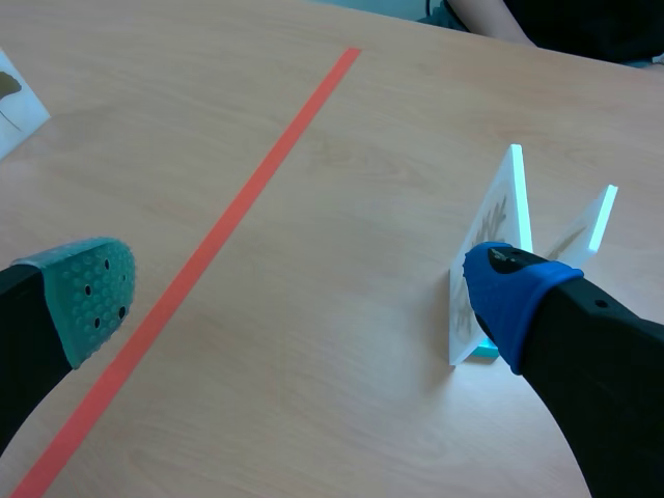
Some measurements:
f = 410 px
Judging by depth only, is the table at <342, 375> nearer to the viewer than point <574, 176>?
yes
In the actual world, the table at <342, 375> is how far from the upright card at <490, 222>?
16.2 cm
Of the two, the tape at <209, 244> and the upright card at <490, 222>, which is closest to the camera?
the upright card
Is point <142, 452> at a shallower depth than point <612, 444>?
no
If I'm looking through this camera, how far away is point <597, 320>?
7.1 cm
